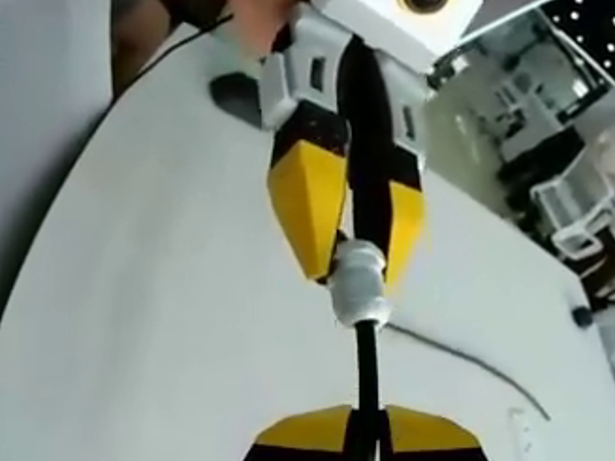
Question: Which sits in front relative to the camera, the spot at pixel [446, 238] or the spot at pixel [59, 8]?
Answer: the spot at pixel [59, 8]

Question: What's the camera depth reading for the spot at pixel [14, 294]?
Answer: 0.218 meters

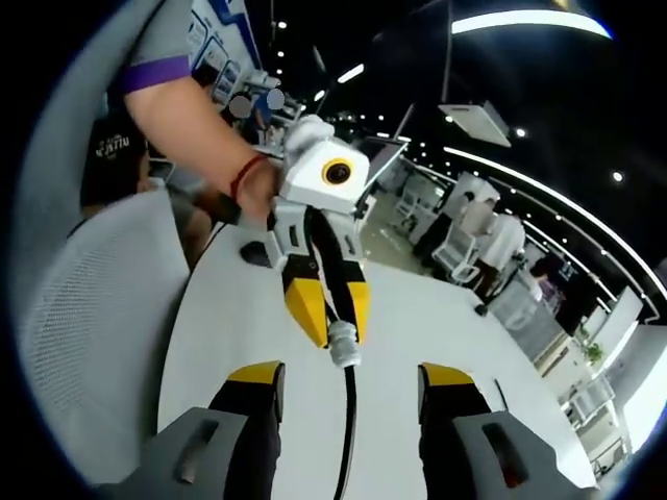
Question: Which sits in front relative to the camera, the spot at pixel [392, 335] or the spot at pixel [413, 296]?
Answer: the spot at pixel [392, 335]

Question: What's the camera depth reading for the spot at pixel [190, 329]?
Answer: 0.250 meters

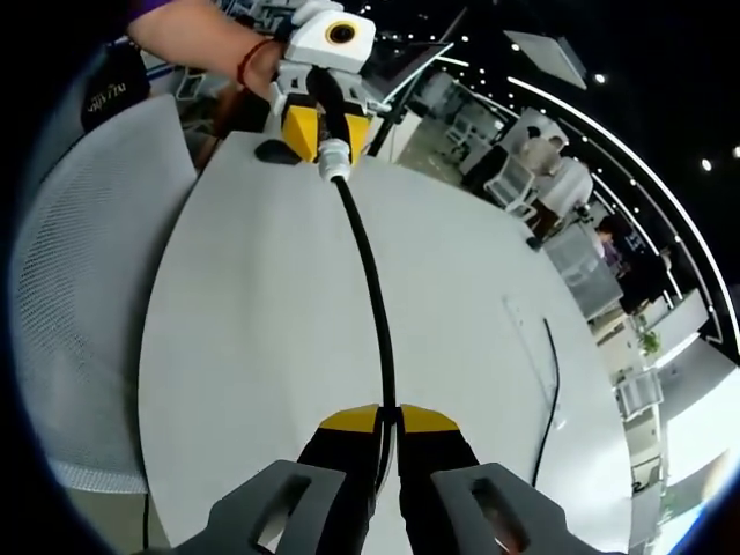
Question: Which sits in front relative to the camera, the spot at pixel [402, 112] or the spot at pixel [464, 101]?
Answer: the spot at pixel [402, 112]

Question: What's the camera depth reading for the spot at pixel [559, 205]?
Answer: 2.115 meters

